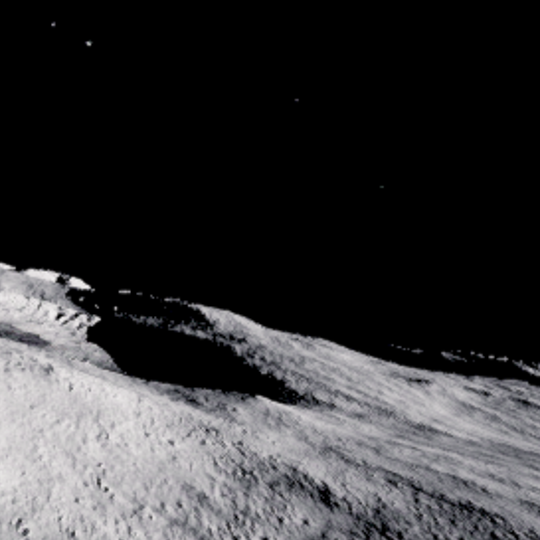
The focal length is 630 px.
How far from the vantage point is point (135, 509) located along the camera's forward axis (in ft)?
174

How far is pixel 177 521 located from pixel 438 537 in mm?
30037

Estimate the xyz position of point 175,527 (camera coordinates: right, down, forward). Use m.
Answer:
(-8.17, 22.33, 52.95)

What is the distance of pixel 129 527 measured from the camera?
4994cm

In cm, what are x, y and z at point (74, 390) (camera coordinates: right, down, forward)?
(-2228, 1411, 7103)

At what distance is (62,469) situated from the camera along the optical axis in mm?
53749

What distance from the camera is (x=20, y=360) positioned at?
71514 millimetres

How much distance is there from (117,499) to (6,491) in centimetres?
1006

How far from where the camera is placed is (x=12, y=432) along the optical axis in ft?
180

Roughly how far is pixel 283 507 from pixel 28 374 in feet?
102

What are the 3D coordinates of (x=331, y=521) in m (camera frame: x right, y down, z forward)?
(6.38, 26.65, 64.79)

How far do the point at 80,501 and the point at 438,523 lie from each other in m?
41.8

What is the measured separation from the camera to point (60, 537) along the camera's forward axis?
4463 centimetres

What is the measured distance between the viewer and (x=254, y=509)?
6222 centimetres

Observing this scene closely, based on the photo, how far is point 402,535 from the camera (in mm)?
65412

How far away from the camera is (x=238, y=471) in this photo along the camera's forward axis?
71371 millimetres
